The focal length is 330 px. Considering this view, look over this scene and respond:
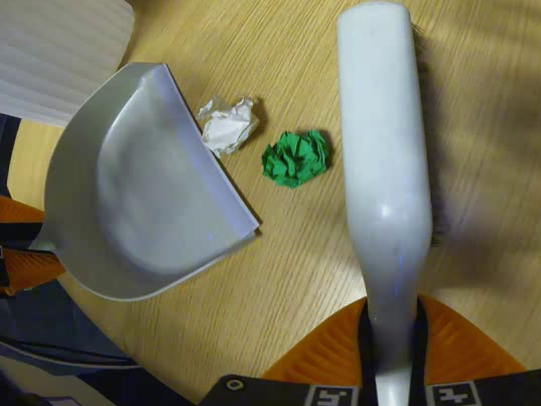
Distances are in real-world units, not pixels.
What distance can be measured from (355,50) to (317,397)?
0.13 m

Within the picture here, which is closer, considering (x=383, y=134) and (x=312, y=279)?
(x=383, y=134)

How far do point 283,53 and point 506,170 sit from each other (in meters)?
0.17

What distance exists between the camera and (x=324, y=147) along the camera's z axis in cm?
18.5

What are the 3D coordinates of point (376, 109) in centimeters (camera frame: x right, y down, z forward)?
(3.5, -3.7, 10.5)

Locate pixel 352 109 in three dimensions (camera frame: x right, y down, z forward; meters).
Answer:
(0.028, -0.038, 0.110)

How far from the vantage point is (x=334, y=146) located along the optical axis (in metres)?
0.19

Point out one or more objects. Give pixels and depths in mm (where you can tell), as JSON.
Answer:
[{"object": "bin", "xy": [36, 40]}, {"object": "dustpan", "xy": [137, 186], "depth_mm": 274}, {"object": "green ball", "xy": [296, 157], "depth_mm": 190}]

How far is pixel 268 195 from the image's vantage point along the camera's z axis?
0.21m

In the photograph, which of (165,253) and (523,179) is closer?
(523,179)

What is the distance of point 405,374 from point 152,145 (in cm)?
25.3

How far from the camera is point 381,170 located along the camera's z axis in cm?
10.4

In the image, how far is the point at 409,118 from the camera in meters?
0.10

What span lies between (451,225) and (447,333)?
85mm

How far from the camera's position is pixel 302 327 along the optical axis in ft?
0.67

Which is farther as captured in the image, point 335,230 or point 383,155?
point 335,230

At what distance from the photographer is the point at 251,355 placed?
22.3 cm

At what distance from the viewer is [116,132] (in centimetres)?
28.9
